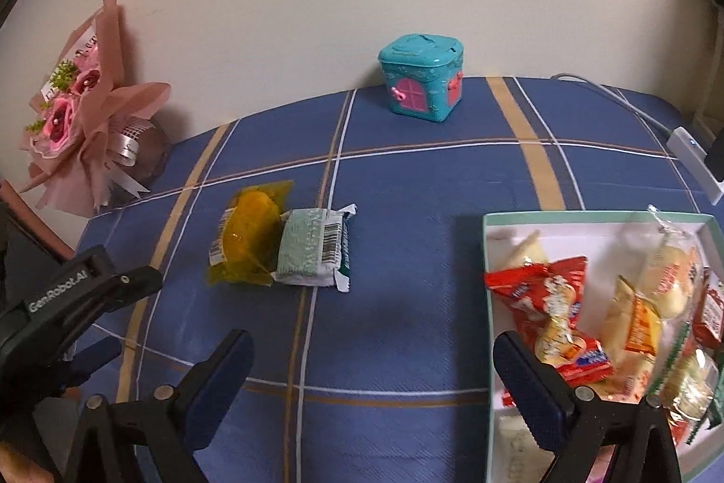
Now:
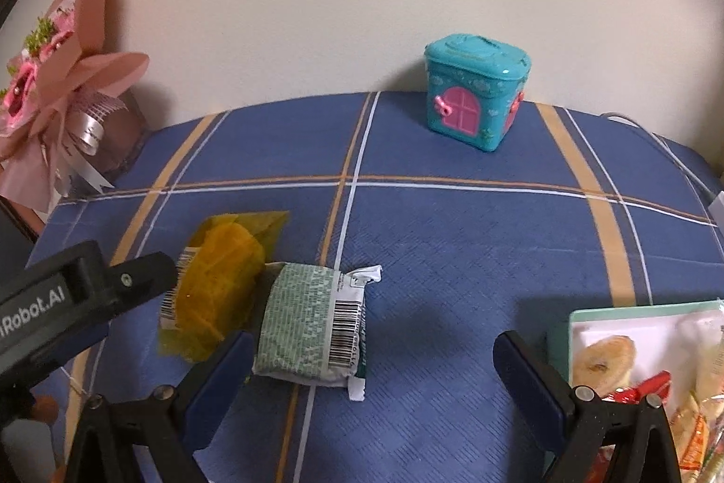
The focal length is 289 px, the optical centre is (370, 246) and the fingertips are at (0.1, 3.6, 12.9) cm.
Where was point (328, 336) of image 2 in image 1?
[321, 246]
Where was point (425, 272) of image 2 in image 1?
[386, 206]
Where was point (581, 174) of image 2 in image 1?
[518, 127]
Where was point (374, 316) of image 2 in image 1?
[352, 236]
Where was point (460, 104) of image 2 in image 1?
[409, 90]
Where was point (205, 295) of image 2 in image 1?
[241, 233]
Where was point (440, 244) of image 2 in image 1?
[397, 188]
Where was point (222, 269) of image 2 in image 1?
[251, 218]
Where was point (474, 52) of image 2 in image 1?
[412, 50]
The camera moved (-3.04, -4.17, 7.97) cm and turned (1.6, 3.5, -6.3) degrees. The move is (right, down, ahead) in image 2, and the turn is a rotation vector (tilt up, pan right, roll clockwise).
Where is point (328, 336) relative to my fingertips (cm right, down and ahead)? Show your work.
In image 1: (321, 246)
Lens distortion: small
Without the rotation = (321, 246) rotated by (-1.6, -3.5, 6.3) degrees = (303, 248)
Disparity in y = 248 − 336 = -88 px
Pixels from centre = 248 − 246 = 2 px
Depth = (focal length × move down − pixels from centre × move ahead) / disparity = (289 × (-4.17) − 2 × 7.97) / (-88) = (-1205.13 − 15.94) / (-88) = -1221.07 / (-88) = 13.9 cm
Right of the camera ≈ -2.1 cm
Down from the camera ≈ 4.6 cm
Offset = (right, down, depth) − fingertips = (-2.1, 4.6, 13.9) − (0.1, 3.6, 12.9) = (-2.2, 1.0, 1.0) cm
Would closing now pinch that exact spot? maybe
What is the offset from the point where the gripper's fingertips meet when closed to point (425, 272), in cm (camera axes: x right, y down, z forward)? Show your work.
In image 1: (386, 206)
Lens distortion: small
Without the rotation = (386, 206) rotated by (-1.6, -3.5, 6.3) degrees = (372, 215)
Disparity in y = 215 − 272 = -57 px
Pixels from centre = 215 − 246 = -31 px
Depth = (focal length × move down − pixels from centre × move ahead) / disparity = (289 × (-4.17) − (-31) × 7.97) / (-57) = (-1205.13 − (-247.07)) / (-57) = -958.06 / (-57) = 16.8 cm
Right of the camera = (x − centre x) × depth / focal length = (425 − 370) × 16.8 / 289 = 3.2 cm
Down from the camera = (y − centre y) × depth / focal length = (272 − 246) × 16.8 / 289 = 1.5 cm
Offset = (right, down, depth) − fingertips = (3.2, 1.5, 16.8) − (0.1, 3.6, 12.9) = (3.1, -2.1, 3.9) cm
Would closing now pinch that exact spot? no
